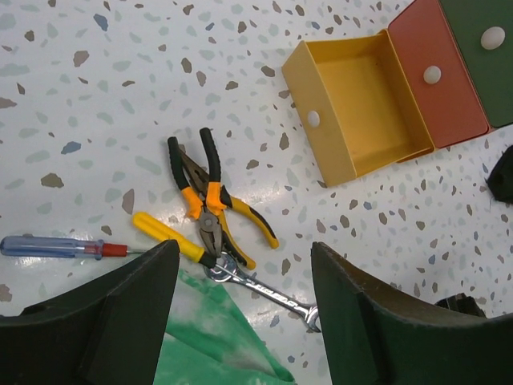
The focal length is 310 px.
Pushing a blind up over this picture from the bottom, which disappears first: the white knob @ (492, 39) or the pliers @ (216, 198)? Answer: The pliers
Passing an item from the spot of the pliers @ (216, 198) to the spot of the screwdriver @ (17, 245), which image direction does it move: left or right? Answer: Left
Measuring the white knob @ (492, 39)'s sideways offset from the gripper along the camera's left-to-right axis, is it positive or negative? Answer: Positive
Which of the two gets the larger horizontal pixel coordinate, the white knob @ (492, 39) or the pliers @ (216, 198)? Answer: The white knob
If the wrist turned the camera away from the screwdriver @ (17, 245), would it be turning right or left? Answer: Right
